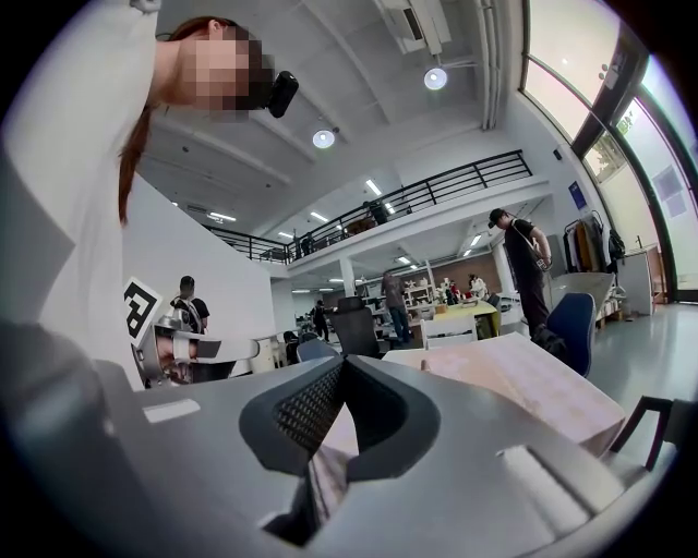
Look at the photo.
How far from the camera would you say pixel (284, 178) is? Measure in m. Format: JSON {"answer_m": 5.179}
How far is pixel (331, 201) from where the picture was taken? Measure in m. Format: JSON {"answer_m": 6.238}
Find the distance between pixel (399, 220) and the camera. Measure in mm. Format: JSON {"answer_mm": 3617}
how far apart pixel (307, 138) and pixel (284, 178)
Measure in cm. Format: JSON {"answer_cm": 167.7}
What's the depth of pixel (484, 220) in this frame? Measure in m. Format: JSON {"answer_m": 3.431}
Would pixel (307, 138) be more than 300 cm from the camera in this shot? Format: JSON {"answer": true}
